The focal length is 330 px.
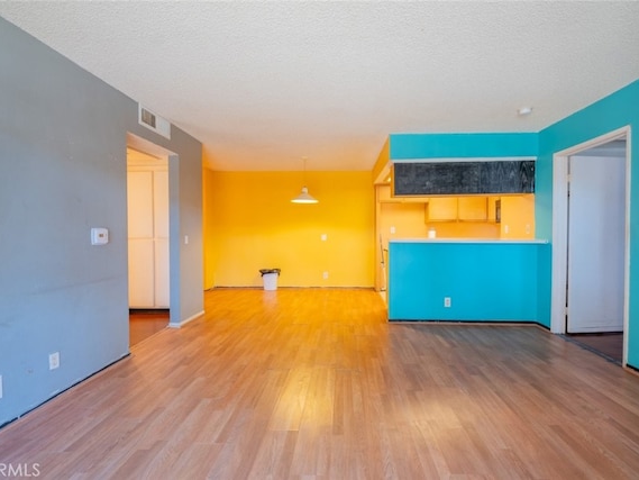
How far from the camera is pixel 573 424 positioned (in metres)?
1.93

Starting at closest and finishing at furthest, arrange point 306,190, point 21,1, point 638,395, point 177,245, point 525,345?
point 21,1, point 638,395, point 525,345, point 177,245, point 306,190

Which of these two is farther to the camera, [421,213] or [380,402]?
[421,213]

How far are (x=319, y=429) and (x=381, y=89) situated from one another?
2.69 metres

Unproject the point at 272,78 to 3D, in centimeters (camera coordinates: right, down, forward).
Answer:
(-38, -132, 270)

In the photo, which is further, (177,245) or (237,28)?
(177,245)

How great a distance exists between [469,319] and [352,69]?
3.37 metres

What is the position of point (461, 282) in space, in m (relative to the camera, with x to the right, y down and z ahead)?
(1.86, 0.56, 4.20)

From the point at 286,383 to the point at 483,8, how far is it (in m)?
2.81

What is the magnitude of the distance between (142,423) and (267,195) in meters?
5.46

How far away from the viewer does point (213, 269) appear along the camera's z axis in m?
7.24

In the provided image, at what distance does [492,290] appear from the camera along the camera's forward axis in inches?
163

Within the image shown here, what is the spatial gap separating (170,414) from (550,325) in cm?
405

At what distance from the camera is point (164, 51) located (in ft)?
7.72

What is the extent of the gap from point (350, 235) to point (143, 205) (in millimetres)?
3876

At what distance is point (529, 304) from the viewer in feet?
13.5

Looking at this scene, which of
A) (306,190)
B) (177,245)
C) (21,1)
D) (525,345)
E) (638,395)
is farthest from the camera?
(306,190)

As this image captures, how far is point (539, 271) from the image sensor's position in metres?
4.01

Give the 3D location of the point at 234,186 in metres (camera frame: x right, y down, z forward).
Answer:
(-1.82, -1.16, 7.16)

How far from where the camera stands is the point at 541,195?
156 inches

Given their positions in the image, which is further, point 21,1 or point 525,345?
point 525,345

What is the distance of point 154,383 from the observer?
103 inches

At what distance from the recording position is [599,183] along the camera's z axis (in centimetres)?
359
